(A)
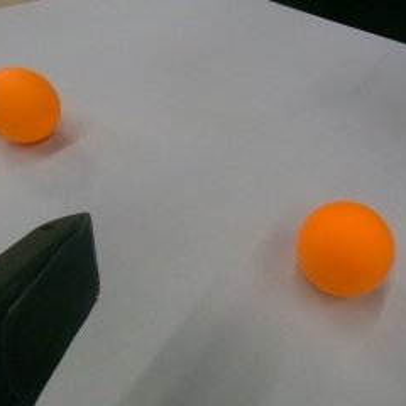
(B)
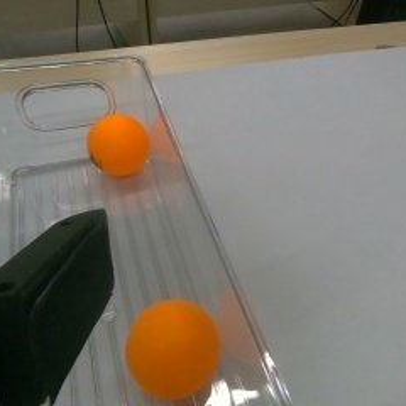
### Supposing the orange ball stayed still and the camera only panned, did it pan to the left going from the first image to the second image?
no

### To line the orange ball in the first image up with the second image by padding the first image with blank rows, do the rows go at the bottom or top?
top

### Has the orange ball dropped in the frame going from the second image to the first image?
no

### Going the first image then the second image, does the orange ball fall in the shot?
yes

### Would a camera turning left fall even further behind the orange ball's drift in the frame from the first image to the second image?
no

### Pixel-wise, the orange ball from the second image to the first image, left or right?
right

